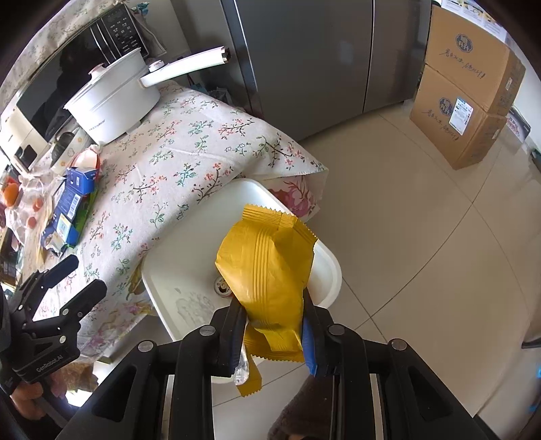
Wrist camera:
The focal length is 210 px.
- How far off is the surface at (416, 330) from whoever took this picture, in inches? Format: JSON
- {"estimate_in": 15.7}
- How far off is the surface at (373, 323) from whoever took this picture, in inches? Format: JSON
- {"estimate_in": 16.9}
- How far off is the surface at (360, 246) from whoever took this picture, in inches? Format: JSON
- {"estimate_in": 19.8}
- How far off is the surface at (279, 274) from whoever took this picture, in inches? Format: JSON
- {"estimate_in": 3.7}
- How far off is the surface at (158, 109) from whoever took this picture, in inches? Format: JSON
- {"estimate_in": 14.9}
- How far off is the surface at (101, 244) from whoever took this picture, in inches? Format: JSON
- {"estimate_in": 9.4}
